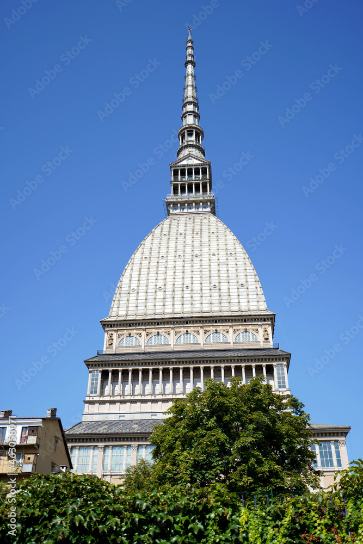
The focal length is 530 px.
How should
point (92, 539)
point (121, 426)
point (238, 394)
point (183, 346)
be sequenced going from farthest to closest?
point (183, 346), point (121, 426), point (238, 394), point (92, 539)

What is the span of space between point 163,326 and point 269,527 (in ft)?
202

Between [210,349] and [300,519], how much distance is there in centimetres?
5804

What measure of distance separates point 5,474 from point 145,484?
9.62m

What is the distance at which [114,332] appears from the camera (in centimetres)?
7812

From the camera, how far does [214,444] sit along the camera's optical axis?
33.7 meters

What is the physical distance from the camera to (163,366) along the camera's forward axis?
7012cm

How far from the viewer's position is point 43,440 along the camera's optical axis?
3922cm

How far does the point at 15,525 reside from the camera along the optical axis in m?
16.5

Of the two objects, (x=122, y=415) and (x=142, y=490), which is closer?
(x=142, y=490)

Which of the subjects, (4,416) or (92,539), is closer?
(92,539)

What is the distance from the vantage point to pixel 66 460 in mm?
44875

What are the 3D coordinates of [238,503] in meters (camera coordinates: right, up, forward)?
(1.88, -7.61, 17.50)

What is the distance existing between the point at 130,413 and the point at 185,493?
2010 inches

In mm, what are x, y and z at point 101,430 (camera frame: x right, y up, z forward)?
(-9145, -18135, 60906)

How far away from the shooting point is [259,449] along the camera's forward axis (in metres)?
35.0

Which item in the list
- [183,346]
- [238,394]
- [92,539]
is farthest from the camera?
[183,346]

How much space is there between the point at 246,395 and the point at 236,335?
38.6 metres

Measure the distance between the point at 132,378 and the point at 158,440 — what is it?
31911mm

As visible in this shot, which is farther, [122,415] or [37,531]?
[122,415]

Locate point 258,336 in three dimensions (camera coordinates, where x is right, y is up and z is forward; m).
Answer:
(10.93, -9.18, 75.88)

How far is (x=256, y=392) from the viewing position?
3834 centimetres

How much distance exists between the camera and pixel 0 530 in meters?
16.7
